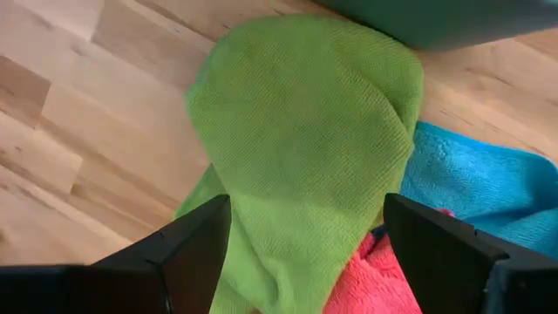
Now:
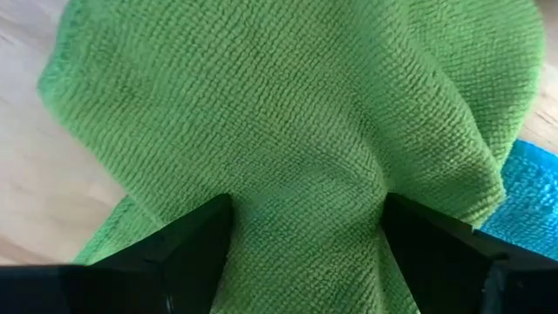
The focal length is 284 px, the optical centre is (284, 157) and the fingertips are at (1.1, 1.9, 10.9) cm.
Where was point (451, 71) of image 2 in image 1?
[378, 85]
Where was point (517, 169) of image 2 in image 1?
[424, 138]
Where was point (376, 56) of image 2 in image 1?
[335, 82]
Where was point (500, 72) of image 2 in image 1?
[404, 86]
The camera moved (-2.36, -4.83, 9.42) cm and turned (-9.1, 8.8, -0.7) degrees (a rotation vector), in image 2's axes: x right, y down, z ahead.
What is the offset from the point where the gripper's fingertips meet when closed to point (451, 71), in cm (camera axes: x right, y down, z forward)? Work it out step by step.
In image 1: (378, 85)
Lens distortion: small
Corrected for the turn = (378, 85) rotated by (9.1, -8.8, 0.7) degrees = (336, 39)
Disparity in x = 336 - 451 = -115 px
Pixels from centre = 336 - 284 = 52 px
Depth = (focal length × move right - pixels from centre × move ahead) / disparity = (284 × (-2.36) - 52 × 9.42) / (-115) = (-670.24 - 489.84) / (-115) = -1160.08 / (-115) = 10.1 cm
Right of the camera = (x - centre x) × depth / focal length = (451 - 284) × 10.1 / 284 = 5.9 cm
Down from the camera = (y - centre y) × depth / focal length = (71 - 157) × 10.1 / 284 = -3.1 cm
Offset = (right, down, depth) - fingertips = (5.9, -3.1, 10.1) - (1.1, 1.9, 10.9) = (4.8, -5.0, -0.8) cm
Would closing now pinch that exact spot? no
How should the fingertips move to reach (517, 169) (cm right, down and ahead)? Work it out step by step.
In image 1: (424, 138)
Lens distortion: small
Corrected for the turn = (424, 138) rotated by (9.1, -8.8, 0.7) degrees = (376, 96)
Disparity in x = 376 - 517 = -141 px
Pixels from centre = 376 - 284 = 92 px
Depth = (focal length × move right - pixels from centre × move ahead) / disparity = (284 × (-2.36) - 92 × 9.42) / (-141) = (-670.24 - 866.64) / (-141) = -1536.88 / (-141) = 10.9 cm
Right of the camera ≈ 9.1 cm
Down from the camera ≈ 0.5 cm
Offset = (right, down, depth) - fingertips = (9.1, 0.5, 10.9) - (1.1, 1.9, 10.9) = (8.0, -1.4, 0.0) cm
Would closing now pinch that exact spot? no
